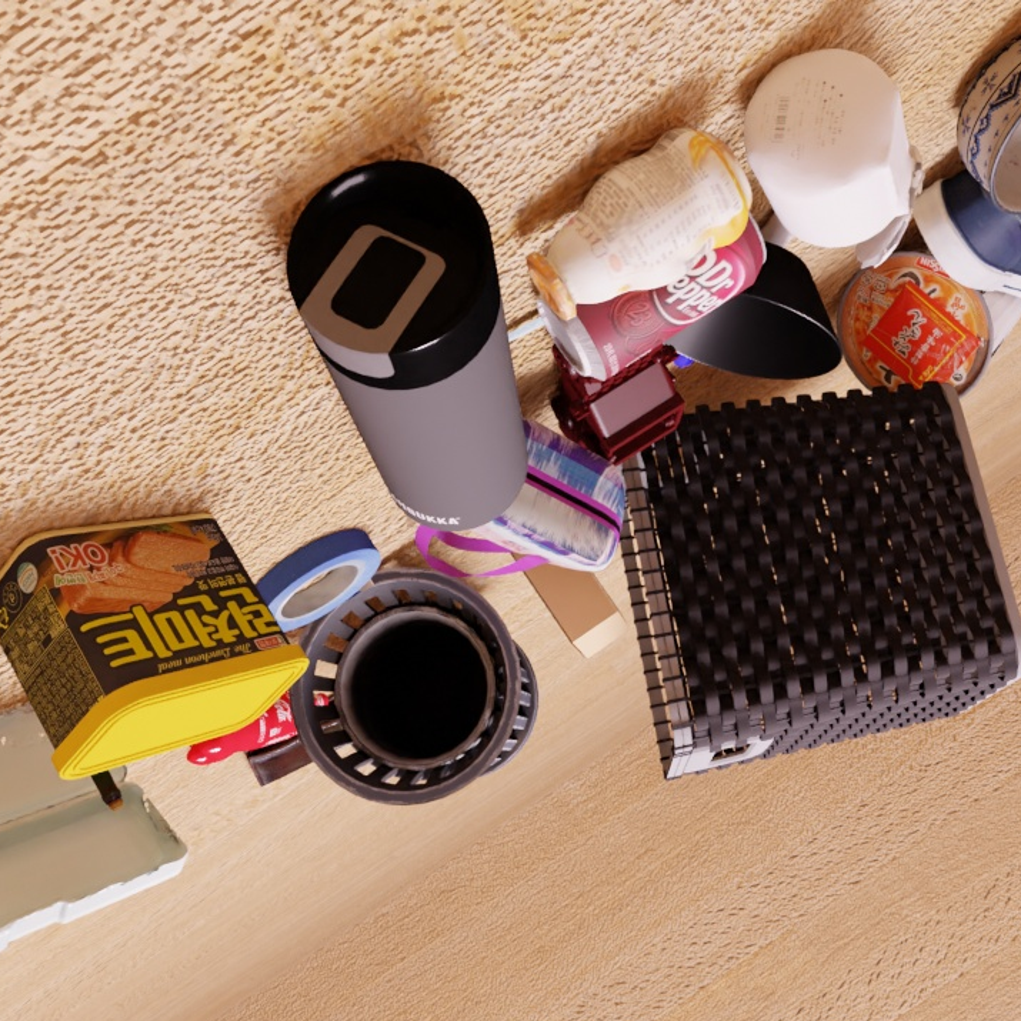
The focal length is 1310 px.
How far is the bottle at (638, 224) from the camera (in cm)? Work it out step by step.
Opposite edges: (539, 297), (739, 163)
Real size ≈ 11.7 cm
Size in the image = √((739 - 539)² + (297 - 163)²) = 241 px
Depth = focal length × real size / size in the image = 1310 × 11.7 / 241 = 63.6 cm
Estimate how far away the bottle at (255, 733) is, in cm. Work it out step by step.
Opposite edges: (196, 765), (328, 693)
Real size ≈ 11.7 cm
Size in the image = √((328 - 196)² + (765 - 693)²) = 150 px
Depth = focal length × real size / size in the image = 1310 × 11.7 / 150 = 102.2 cm
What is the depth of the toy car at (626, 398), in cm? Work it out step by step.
Opposite edges: (551, 403), (684, 403)
Real size ≈ 8.3 cm
Size in the image = 684 - 551 = 133 px
Depth = focal length × real size / size in the image = 1310 × 8.3 / 133 = 81.8 cm
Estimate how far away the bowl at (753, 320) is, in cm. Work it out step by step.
Opposite edges: (688, 358), (793, 253)
Real size ≈ 9.0 cm
Size in the image = √((793 - 688)² + (358 - 253)²) = 148 px
Depth = focal length × real size / size in the image = 1310 × 9.0 / 148 = 79.7 cm
